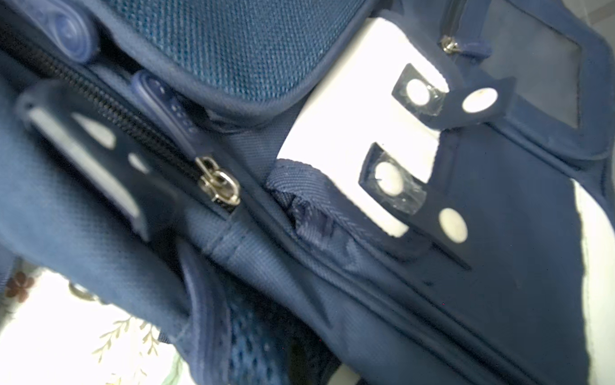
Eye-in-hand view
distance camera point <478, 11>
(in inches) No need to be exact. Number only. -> 8
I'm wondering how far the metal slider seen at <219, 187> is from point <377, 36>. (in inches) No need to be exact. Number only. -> 4
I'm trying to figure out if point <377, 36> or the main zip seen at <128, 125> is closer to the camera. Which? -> main zip seen at <128, 125>
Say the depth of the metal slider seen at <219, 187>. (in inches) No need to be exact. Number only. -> 3
